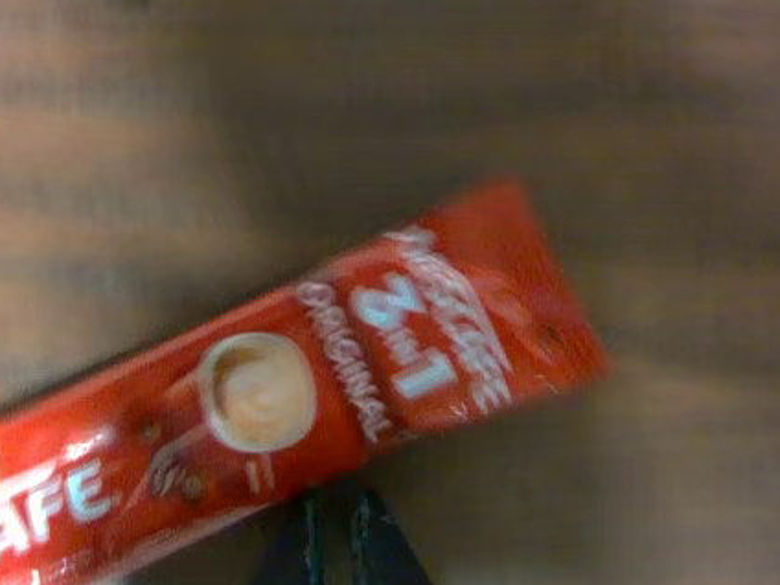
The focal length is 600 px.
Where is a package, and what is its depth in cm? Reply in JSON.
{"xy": [427, 332], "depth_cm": 9.3}
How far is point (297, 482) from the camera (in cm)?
9.3
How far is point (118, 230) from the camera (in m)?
0.099
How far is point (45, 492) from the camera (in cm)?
9.0
